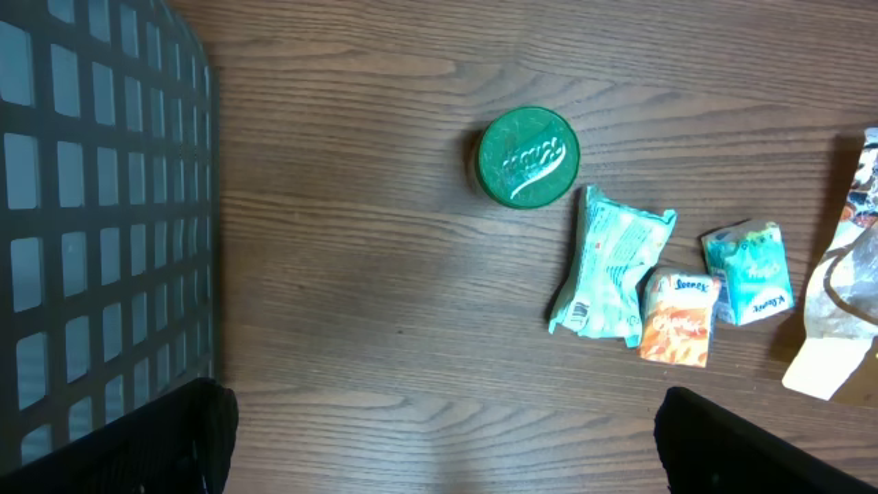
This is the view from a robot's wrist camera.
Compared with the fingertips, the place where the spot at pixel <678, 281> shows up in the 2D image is higher.
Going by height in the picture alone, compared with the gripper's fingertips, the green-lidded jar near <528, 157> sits higher.
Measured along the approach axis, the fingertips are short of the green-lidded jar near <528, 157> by 0.206 meters.
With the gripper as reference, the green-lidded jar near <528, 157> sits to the right.
